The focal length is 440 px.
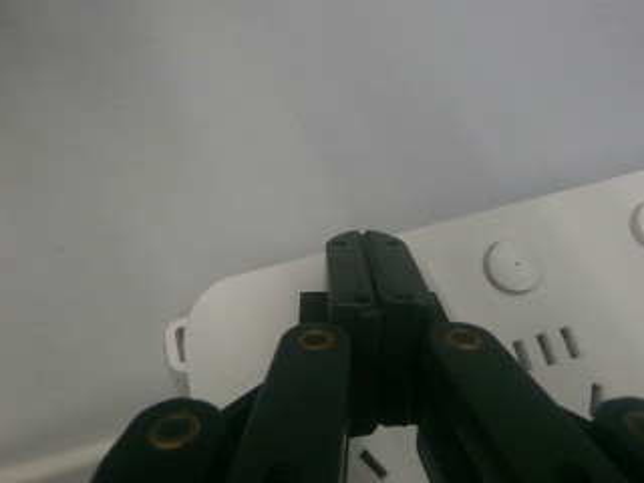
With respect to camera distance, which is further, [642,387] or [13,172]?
[13,172]

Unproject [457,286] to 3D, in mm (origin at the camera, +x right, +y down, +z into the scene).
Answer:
(36, 12, 116)

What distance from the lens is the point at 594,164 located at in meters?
0.162

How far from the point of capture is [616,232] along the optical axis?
4.74 inches

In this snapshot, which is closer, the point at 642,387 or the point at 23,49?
the point at 642,387

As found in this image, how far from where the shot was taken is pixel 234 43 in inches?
6.99

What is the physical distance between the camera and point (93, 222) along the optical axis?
155 mm

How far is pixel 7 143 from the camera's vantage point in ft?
0.538

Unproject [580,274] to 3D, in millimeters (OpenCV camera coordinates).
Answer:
(69, 9, 117)

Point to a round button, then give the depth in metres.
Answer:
[514, 266], 0.116 metres

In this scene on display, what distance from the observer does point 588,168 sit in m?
0.162

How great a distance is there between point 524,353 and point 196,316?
84mm

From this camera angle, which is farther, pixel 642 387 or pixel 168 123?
pixel 168 123

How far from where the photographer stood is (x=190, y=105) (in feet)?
0.555

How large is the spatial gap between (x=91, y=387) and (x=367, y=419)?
10.4 centimetres

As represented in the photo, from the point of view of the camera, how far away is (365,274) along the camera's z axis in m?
0.084

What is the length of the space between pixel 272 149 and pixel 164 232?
50mm

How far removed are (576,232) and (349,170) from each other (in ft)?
0.250
